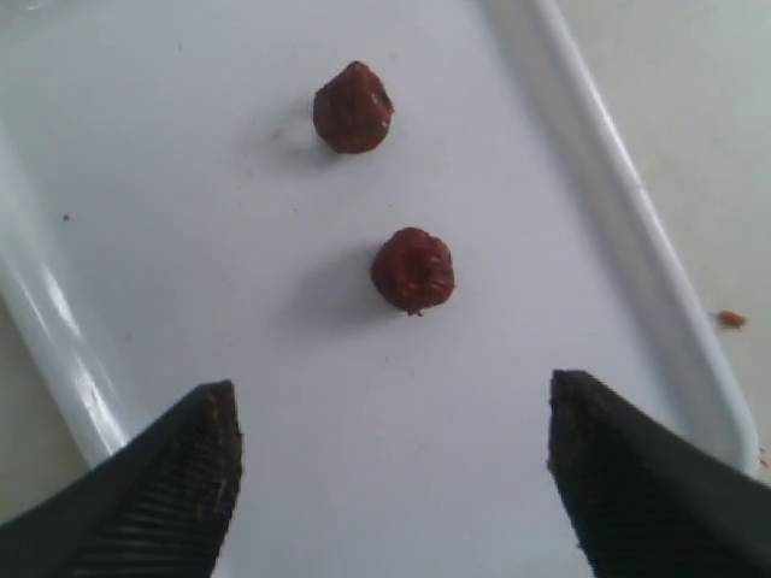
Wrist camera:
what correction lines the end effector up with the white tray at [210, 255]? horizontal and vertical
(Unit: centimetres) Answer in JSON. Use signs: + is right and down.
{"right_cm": -6, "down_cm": -1}
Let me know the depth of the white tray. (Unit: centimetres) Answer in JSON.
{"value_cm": 19}
